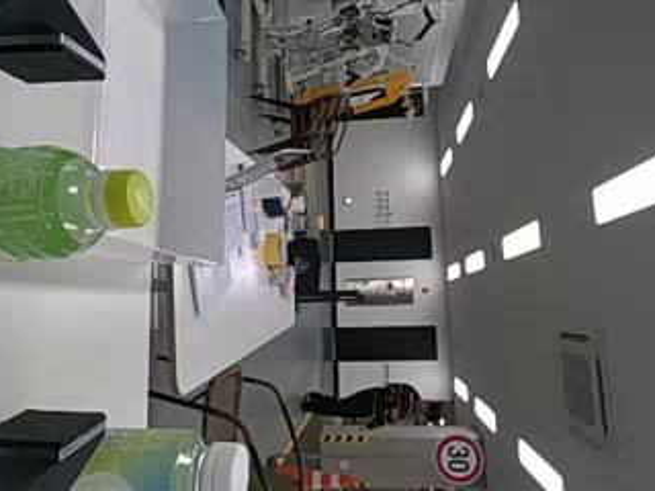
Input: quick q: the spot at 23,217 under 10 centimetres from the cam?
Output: No.
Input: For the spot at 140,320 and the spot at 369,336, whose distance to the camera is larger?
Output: The spot at 369,336.
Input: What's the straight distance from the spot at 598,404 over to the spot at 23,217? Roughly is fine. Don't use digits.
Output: Three hundred ninety-six centimetres.
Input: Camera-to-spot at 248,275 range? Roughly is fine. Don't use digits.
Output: One hundred thirty-two centimetres.
